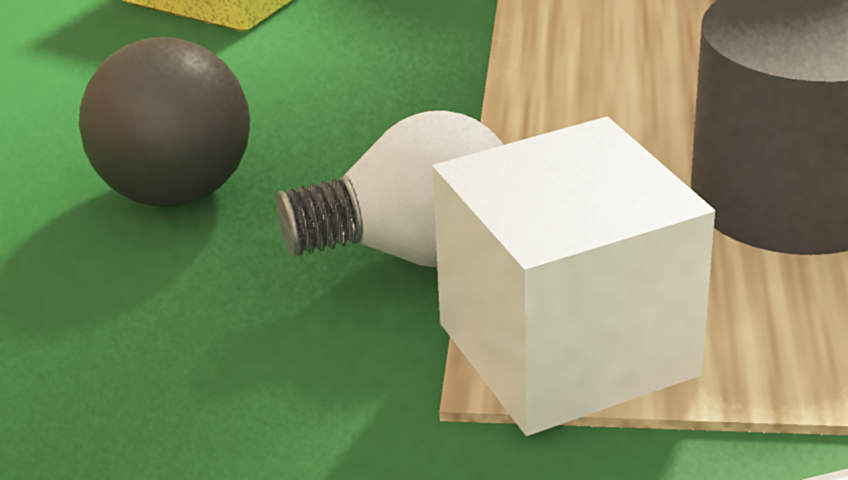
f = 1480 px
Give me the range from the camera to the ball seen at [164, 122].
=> It's roughly 0.374 m from the lens.
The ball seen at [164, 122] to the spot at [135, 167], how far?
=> About 0.014 m apart.
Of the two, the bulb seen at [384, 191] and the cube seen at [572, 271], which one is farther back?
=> The bulb, by depth.
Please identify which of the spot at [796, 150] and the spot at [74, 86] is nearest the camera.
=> The spot at [796, 150].
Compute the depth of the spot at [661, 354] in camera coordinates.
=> The camera is 0.323 m from the spot at [661, 354].
